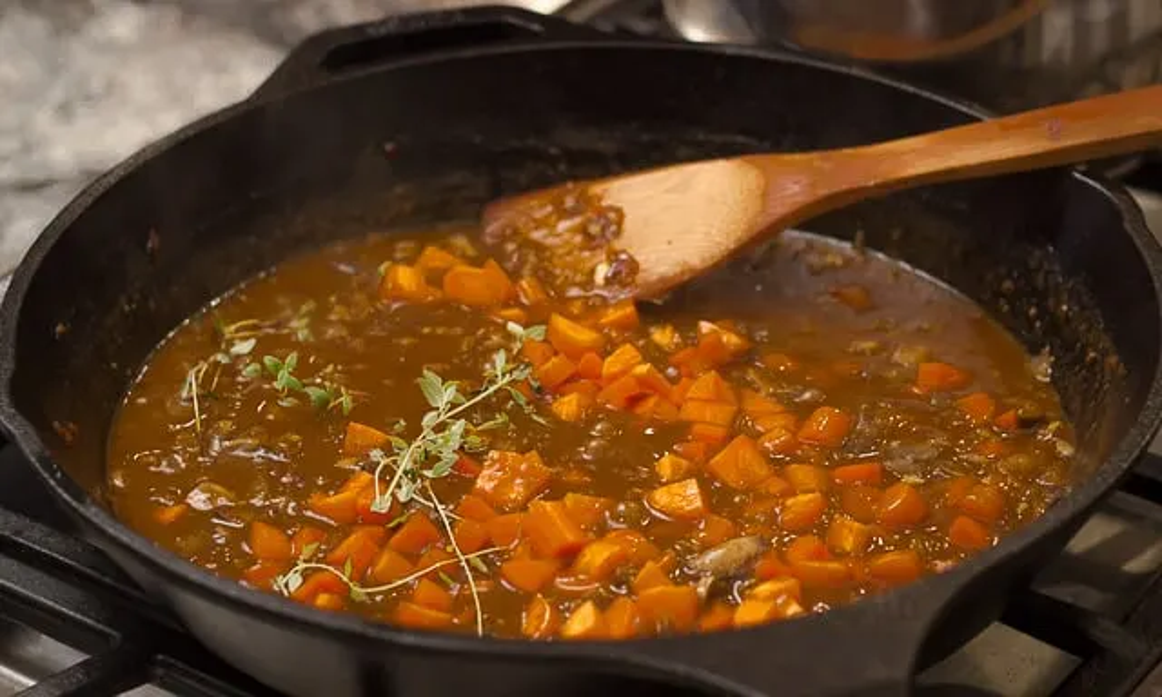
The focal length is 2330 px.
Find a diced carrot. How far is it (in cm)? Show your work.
Pixel: (511, 480)
Opposite edges: (472, 490), (549, 469)
Size in pixels = √((549 − 472)² + (490 − 469)²) = 80 px
True size ≈ 2.1 cm
Distance = focal length × true size ÷ size in pixels = 2330 × 2.1 ÷ 80 = 61.2 cm
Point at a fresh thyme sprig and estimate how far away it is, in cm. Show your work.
Pixel: (358, 589)
Opposite edges: (275, 581), (505, 549)
Size in pixels = √((505 − 275)² + (581 − 549)²) = 232 px
True size ≈ 5.9 cm
Distance = focal length × true size ÷ size in pixels = 2330 × 5.9 ÷ 232 = 59.3 cm
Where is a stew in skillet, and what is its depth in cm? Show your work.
Pixel: (581, 441)
Opposite edges: (109, 449), (1068, 434)
Size in pixels = √((1068 − 109)² + (449 − 434)²) = 959 px
True size ≈ 27.0 cm
Distance = focal length × true size ÷ size in pixels = 2330 × 27.0 ÷ 959 = 65.6 cm
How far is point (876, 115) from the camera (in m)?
0.728
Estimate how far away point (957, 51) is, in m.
0.740
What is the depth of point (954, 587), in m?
0.507
